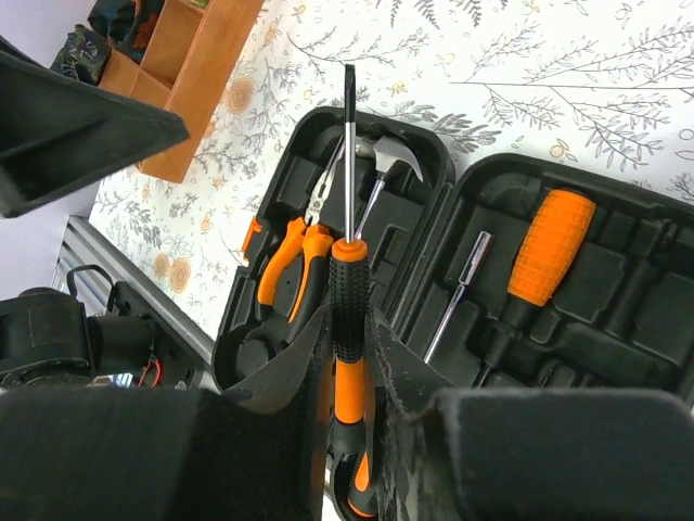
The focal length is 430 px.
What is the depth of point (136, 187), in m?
0.545
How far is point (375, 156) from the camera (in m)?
0.304
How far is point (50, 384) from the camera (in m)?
0.363
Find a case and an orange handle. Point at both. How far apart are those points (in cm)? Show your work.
Case: at (615, 326), depth ~ 20.9 cm
Orange handle: at (560, 225), depth ~ 22.1 cm
Difference across the image ~ 5.6 cm
Depth difference = 22.1 - 20.9 = 1.2 cm
Total distance = sqrt(difference across the image**2 + depth difference**2) = sqrt(5.6**2 + 1.2**2) = 5.7 cm
